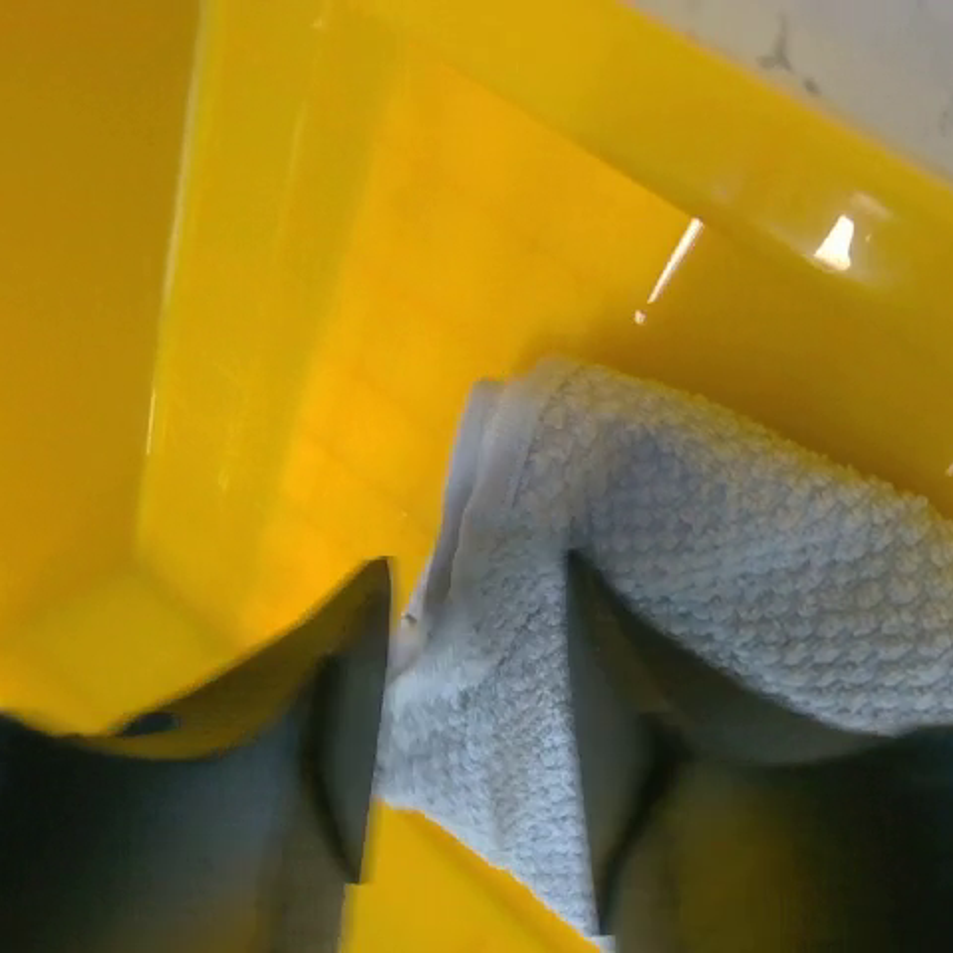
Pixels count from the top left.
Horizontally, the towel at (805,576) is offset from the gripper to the right.
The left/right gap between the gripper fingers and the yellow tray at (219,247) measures 62 millimetres to the left.
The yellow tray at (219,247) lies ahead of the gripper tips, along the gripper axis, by 83 millimetres.
